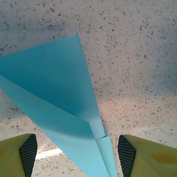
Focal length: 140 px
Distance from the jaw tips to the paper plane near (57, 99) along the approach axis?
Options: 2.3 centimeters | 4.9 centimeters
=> 4.9 centimeters
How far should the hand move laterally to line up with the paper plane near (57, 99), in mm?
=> 20 millimeters to the left
